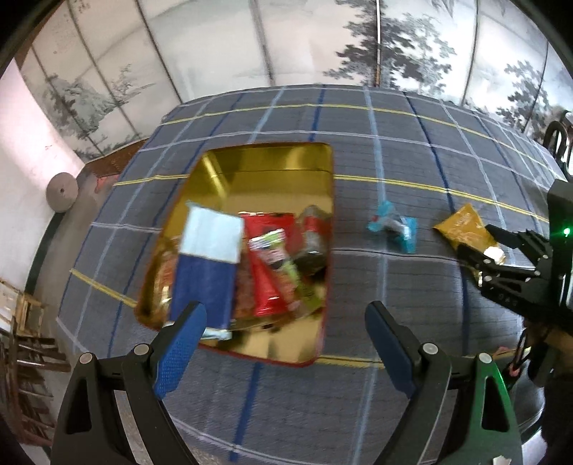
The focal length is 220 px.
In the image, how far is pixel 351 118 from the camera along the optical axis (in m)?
0.347

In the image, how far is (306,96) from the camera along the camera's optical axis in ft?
1.364

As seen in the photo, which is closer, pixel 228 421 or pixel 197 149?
pixel 228 421

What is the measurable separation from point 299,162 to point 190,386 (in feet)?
0.958

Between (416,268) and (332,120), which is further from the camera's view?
(332,120)

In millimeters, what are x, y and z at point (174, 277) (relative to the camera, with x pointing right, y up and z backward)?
(-94, -29, -167)

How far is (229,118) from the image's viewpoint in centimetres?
40.9

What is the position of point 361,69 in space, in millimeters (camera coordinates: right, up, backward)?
(325, 742, -682)

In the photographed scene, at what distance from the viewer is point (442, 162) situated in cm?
26.7

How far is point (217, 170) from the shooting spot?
11.75 inches

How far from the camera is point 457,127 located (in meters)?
0.314

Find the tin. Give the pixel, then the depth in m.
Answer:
[265, 161], 0.281 m

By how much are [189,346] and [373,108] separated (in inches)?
18.73

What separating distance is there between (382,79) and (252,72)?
0.591 meters

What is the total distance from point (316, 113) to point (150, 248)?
0.370m

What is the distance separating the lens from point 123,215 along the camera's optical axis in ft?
1.040

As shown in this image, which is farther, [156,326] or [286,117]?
[286,117]

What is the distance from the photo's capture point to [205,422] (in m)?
0.147
